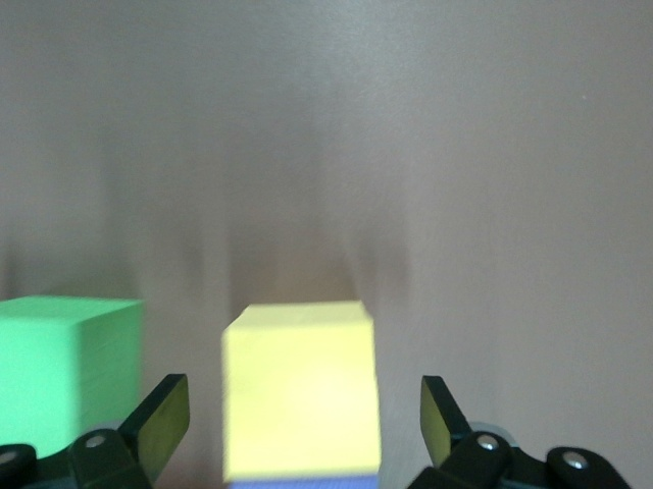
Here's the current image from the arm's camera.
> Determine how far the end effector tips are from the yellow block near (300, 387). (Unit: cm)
1.2
